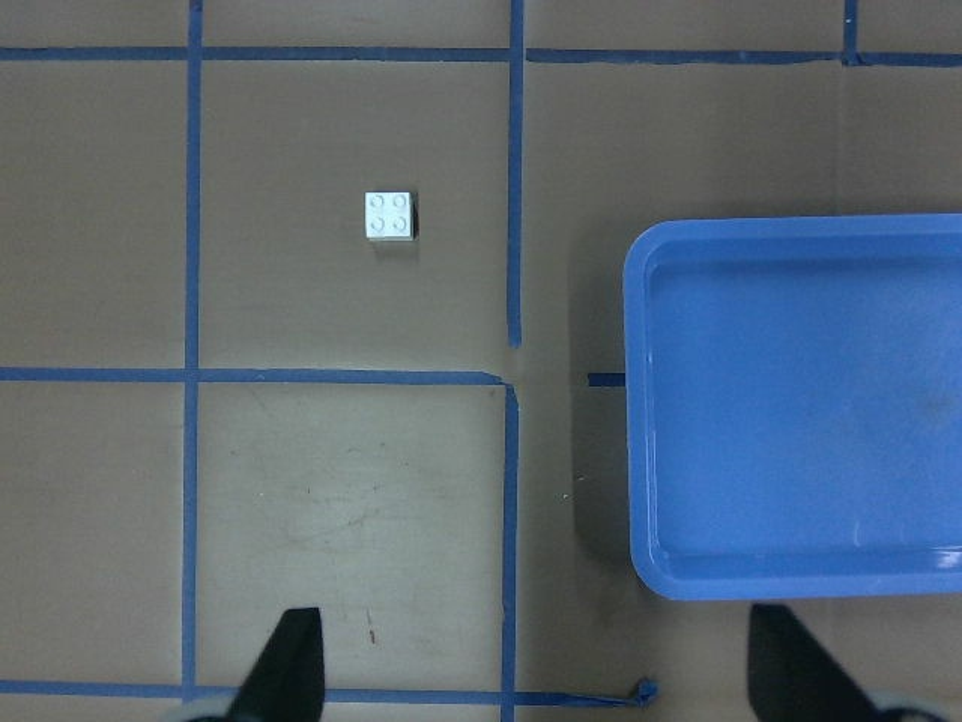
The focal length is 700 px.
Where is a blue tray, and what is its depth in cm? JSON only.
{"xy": [792, 345], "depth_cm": 51.1}
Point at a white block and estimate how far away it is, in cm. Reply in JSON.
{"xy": [388, 211], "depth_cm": 50.8}
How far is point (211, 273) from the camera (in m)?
0.524
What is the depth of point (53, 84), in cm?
52.4
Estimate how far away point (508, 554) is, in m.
0.520
